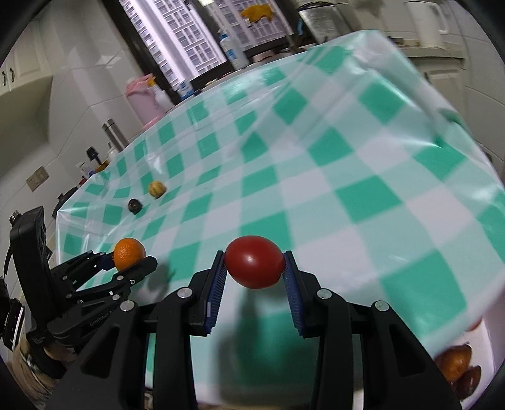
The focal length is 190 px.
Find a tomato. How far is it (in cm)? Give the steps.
Position in the image: (255, 262)
Endpoints: (226, 248), (280, 275)
Span in the image = √((280 - 226)² + (275 - 248)²) = 60 px
True span ≈ 3.6 cm
Distance = focal length · true span / span in the image = 190 · 3.6 / 60 = 11.4 cm
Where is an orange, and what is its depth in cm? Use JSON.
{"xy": [128, 251], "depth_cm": 16.8}
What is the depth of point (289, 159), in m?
0.290
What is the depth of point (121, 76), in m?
0.795
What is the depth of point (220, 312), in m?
0.150
